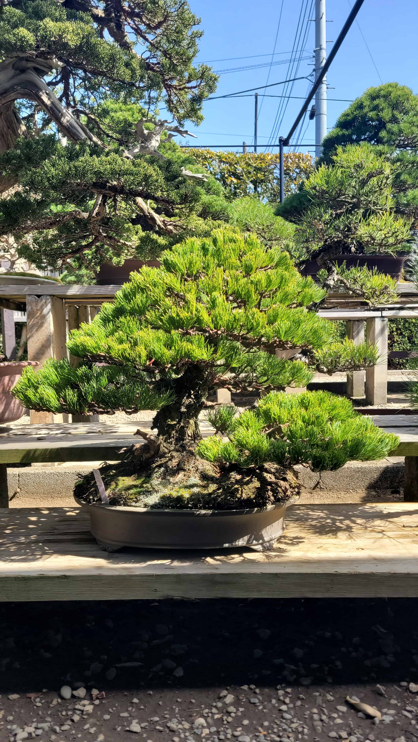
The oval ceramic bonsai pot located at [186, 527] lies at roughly 147.7 cm from the camera.
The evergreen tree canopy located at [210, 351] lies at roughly 139.3 cm from the camera.
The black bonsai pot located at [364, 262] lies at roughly 269.2 cm from the camera.
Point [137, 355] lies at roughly 136.7 cm from the camera.
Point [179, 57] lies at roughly 287.8 cm from the camera.
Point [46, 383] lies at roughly 144.9 cm from the camera.
